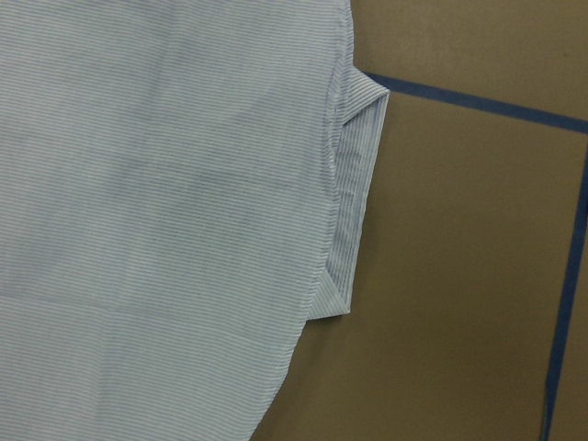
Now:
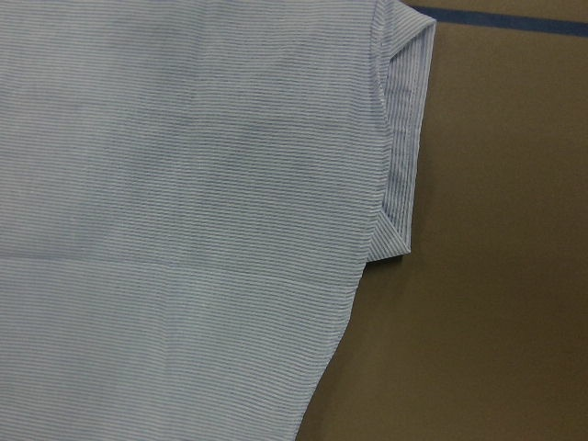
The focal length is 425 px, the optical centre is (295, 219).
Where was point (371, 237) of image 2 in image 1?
[313, 297]
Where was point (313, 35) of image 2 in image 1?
[272, 91]
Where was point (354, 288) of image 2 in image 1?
[292, 347]
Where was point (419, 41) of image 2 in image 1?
[372, 109]
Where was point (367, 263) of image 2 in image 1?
[308, 321]
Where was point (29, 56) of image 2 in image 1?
out of view
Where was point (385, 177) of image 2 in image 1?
[330, 240]
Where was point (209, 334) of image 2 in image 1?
[144, 382]
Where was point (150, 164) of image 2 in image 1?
[95, 206]
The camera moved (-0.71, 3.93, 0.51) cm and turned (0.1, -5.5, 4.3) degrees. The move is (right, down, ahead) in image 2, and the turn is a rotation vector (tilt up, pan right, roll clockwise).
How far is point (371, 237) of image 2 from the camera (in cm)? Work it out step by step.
In image 1: (313, 297)
Lens distortion: small
Without the rotation = (313, 297) rotated by (-0.1, 5.5, -4.3) degrees = (360, 295)
Shift in y = 295 − 237 = 58 px
Pixels from centre = 295 − 219 = 76 px
Depth = (focal length × move down − pixels from centre × move ahead) / shift = (425 × 3.93 − 76 × 0.51) / 58 = (1670.25 − 38.76) / 58 = 1631.49 / 58 = 28.1 cm
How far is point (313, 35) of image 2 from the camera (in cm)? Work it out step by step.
In image 1: (272, 91)
Lens distortion: small
Without the rotation = (272, 91) rotated by (-0.1, 5.5, -4.3) degrees = (303, 93)
Shift in y = 93 − 35 = 58 px
Pixels from centre = 93 − 219 = -126 px
Depth = (focal length × move down − pixels from centre × move ahead) / shift = (425 × 3.93 − (-126) × 0.51) / 58 = (1670.25 − (-64.26)) / 58 = 1734.51 / 58 = 29.9 cm
